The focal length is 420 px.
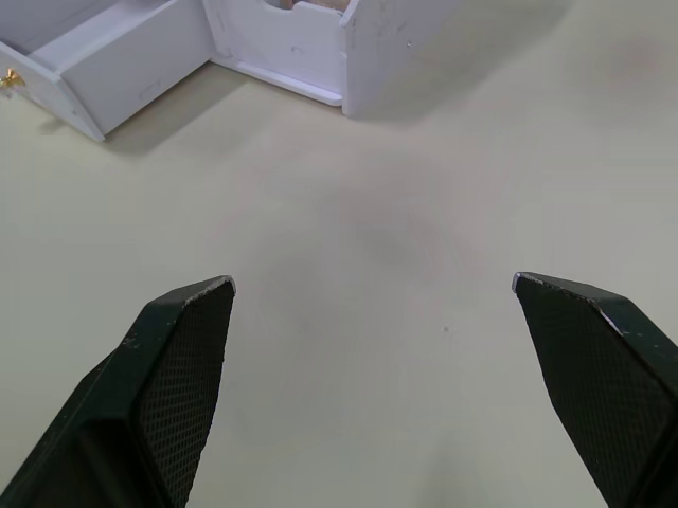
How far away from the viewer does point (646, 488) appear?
0.198 ft

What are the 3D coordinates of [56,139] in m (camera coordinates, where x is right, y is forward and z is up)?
(-0.198, 0.290, 0.076)

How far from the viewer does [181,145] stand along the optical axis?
280 mm

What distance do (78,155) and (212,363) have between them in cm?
26.1

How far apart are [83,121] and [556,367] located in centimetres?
29.6

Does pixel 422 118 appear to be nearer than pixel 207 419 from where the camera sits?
No

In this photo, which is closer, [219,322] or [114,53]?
[219,322]

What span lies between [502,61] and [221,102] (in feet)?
0.696

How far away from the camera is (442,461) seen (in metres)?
0.124

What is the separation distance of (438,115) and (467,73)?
5.4 cm

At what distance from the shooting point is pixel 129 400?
56 mm

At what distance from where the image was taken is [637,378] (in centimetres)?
6.1

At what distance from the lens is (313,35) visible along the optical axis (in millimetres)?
256

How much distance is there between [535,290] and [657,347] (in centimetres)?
3.0

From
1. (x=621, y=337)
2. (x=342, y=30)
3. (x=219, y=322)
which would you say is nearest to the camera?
(x=621, y=337)

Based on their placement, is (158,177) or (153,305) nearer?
(153,305)

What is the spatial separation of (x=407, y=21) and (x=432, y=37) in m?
0.055

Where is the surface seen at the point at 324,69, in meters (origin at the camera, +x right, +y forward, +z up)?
(-0.009, 0.270, 0.116)

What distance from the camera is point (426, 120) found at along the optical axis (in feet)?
0.917

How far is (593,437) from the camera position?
0.072m

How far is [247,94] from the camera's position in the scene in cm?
30.9

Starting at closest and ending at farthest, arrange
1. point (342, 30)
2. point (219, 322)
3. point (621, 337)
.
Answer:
point (621, 337)
point (219, 322)
point (342, 30)

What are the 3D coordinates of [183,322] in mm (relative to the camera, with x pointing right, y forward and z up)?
(-27, 71, -13)
